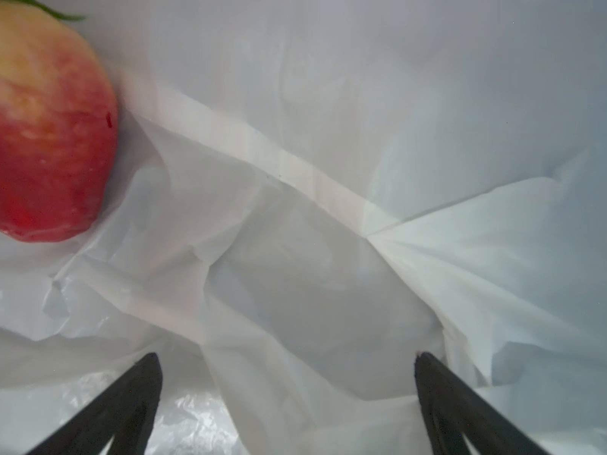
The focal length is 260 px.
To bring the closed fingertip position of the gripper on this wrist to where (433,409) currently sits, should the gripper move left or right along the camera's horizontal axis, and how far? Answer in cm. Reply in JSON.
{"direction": "right", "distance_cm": 4.8}

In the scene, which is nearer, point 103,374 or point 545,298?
point 103,374

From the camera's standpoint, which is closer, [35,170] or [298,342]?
[35,170]

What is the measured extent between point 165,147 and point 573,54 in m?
0.20

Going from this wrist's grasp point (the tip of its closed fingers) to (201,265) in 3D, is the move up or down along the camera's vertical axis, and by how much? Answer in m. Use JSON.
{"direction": "up", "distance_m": 0.034}

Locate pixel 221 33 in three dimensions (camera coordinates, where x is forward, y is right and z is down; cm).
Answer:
(11.1, -3.7, -8.2)

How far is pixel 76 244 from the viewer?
105 millimetres

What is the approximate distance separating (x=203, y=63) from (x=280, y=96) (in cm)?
3.7

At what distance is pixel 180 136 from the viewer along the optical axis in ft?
0.36

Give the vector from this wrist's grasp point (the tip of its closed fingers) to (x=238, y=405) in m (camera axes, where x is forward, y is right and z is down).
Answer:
(0.016, -0.024, 0.024)

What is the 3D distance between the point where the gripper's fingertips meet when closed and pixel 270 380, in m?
0.03

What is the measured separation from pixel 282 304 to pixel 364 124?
8.5 cm

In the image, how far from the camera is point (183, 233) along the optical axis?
109 mm

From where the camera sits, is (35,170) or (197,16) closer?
(35,170)

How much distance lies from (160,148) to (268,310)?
0.08 metres

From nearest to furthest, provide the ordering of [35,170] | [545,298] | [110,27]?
[35,170], [110,27], [545,298]

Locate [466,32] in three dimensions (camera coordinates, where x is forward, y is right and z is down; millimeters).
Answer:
(124, 76, -86)

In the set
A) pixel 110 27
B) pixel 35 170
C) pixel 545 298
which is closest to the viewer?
pixel 35 170

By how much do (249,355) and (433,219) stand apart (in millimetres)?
102

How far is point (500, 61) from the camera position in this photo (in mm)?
125

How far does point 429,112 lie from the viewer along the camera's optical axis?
0.400 feet

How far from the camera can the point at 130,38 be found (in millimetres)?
107

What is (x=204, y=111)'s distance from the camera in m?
0.11

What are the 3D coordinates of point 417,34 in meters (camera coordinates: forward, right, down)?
(0.121, 0.053, -0.084)

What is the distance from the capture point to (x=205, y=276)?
0.363 feet

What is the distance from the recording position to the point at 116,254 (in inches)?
4.21

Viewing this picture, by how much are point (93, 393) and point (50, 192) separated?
3.21 inches
